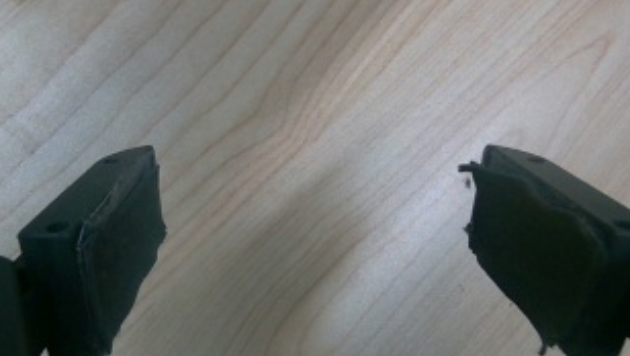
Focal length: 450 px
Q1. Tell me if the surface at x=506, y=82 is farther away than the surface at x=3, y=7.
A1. yes

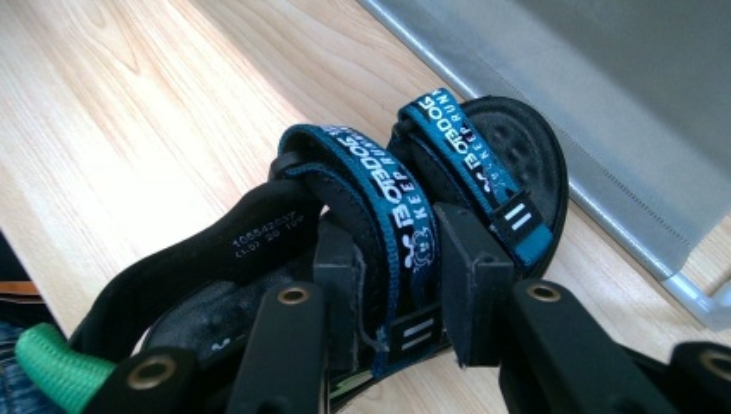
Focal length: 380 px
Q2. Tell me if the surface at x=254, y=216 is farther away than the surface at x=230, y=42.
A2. no

